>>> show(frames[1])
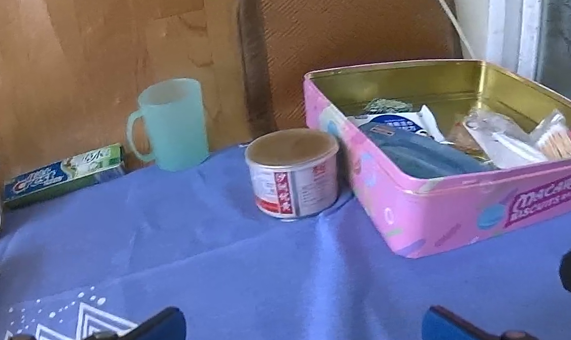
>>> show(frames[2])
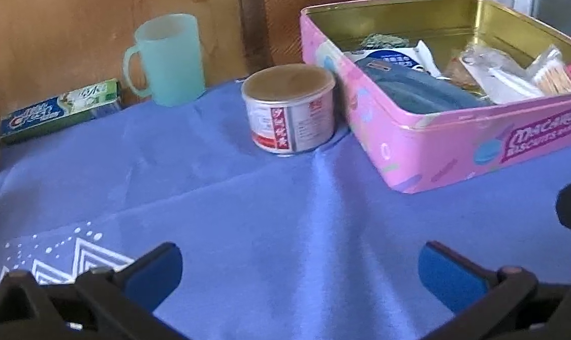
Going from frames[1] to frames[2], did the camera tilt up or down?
Down.
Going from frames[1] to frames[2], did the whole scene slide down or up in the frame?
Up.
